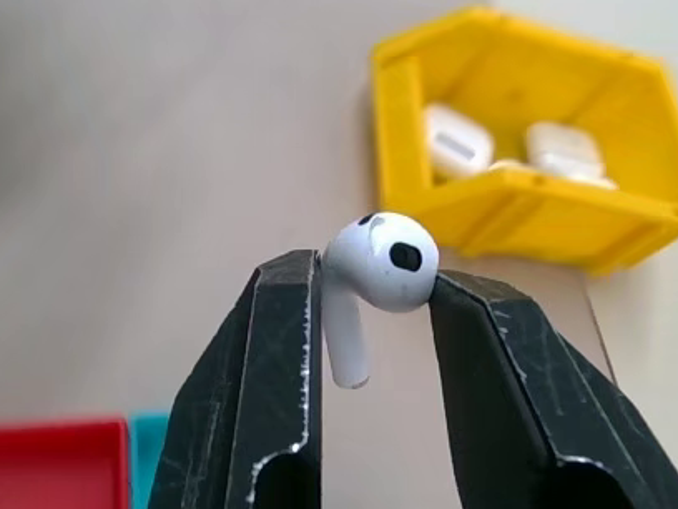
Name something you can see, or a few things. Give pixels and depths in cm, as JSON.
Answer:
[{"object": "earbud", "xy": [379, 270], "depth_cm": 9.7}]

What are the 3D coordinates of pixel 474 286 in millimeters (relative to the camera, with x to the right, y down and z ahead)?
(18, 4, 85)

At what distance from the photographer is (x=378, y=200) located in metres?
0.34

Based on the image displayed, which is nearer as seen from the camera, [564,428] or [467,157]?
[564,428]

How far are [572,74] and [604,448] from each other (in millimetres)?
371

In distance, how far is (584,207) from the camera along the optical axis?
0.33m

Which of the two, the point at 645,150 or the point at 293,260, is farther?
the point at 645,150

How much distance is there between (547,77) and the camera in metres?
0.39

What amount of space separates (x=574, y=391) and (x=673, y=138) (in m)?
0.36

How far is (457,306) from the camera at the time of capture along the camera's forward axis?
84 mm

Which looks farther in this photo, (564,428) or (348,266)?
(348,266)

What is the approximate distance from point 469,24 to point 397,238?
0.949 feet

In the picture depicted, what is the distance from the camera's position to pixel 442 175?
0.36 m

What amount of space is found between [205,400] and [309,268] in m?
0.03

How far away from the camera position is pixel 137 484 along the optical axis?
23.8 cm

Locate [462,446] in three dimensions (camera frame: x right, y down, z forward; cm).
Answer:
(1.5, 2.3, 8.0)

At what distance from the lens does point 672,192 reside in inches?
14.67

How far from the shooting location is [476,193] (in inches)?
12.09
